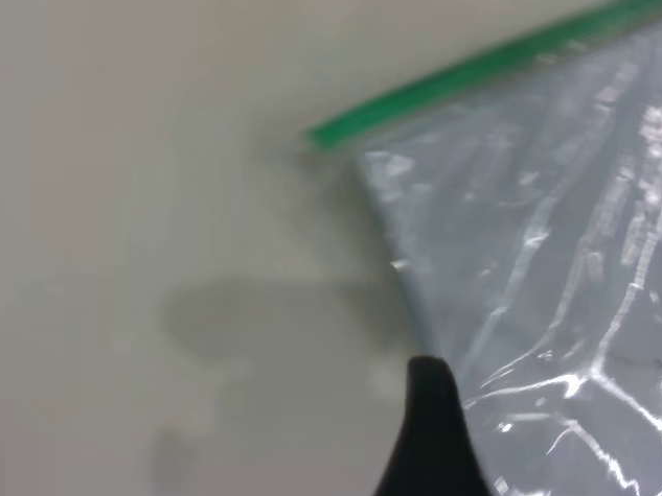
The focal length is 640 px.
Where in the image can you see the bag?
(550,259)

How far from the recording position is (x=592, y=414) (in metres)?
0.273

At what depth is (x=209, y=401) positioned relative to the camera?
265 mm

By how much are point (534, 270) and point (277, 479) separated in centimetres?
13.9

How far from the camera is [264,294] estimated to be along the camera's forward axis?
27.4cm

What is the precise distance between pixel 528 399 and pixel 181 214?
0.549ft

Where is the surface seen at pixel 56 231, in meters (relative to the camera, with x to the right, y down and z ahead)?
(-0.114, -0.007, 0.271)

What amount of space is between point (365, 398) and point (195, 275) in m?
0.089

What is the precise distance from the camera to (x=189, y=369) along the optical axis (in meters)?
0.267

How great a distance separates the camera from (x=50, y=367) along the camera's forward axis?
10.48 inches

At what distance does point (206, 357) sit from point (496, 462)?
12.9 cm

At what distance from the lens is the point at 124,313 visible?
0.269 m

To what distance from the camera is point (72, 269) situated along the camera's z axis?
27.0 centimetres

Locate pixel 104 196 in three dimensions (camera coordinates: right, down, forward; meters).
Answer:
(-0.096, -0.022, 0.273)

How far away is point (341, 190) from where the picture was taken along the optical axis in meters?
0.280
